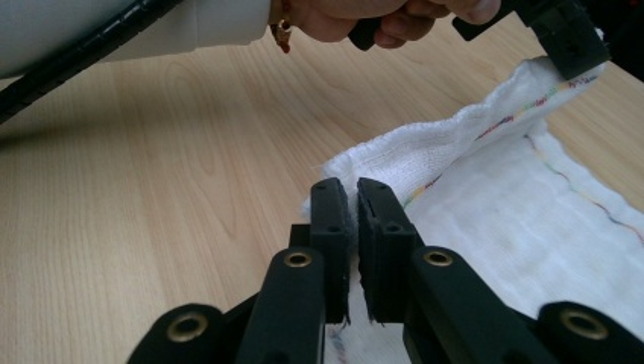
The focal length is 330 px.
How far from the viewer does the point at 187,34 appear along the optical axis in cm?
18.4

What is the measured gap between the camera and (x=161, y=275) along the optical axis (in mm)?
172

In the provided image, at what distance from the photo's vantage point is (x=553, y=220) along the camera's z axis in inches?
8.96

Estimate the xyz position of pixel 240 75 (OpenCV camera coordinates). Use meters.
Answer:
(-0.067, -0.091, 0.276)

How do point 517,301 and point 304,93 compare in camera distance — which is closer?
point 517,301

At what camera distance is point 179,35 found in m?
0.183

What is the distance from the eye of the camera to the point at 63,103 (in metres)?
0.230

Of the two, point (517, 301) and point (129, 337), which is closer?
point (129, 337)

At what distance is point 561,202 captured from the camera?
0.238 meters

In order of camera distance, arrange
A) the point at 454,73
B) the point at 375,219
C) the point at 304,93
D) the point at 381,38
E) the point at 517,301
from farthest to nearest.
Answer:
the point at 454,73, the point at 304,93, the point at 381,38, the point at 517,301, the point at 375,219

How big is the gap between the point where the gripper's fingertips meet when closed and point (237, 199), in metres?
0.111

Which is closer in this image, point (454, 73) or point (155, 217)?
point (155, 217)

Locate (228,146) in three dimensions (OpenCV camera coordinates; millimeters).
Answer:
(-64, -25, 229)

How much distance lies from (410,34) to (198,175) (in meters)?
0.167

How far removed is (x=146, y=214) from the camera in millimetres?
191

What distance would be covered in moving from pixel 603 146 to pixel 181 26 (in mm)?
350

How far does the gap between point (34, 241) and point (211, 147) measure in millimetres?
109

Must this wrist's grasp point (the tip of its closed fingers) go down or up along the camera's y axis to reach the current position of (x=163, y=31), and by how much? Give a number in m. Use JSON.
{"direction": "up", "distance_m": 0.091}

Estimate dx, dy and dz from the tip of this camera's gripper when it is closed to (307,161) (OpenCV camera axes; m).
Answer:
(-0.018, -0.023, 0.119)

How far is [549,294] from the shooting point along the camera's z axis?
0.195 metres

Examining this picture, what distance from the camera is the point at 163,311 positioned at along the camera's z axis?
162 mm

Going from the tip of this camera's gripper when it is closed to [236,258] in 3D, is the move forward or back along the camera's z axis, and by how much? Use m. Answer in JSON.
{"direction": "forward", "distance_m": 0.070}

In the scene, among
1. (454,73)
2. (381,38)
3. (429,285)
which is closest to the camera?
(429,285)

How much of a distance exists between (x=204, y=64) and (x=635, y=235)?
1.147ft

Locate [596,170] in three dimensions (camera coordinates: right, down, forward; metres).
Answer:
(0.228, -0.010, 0.270)

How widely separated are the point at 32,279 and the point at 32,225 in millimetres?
33
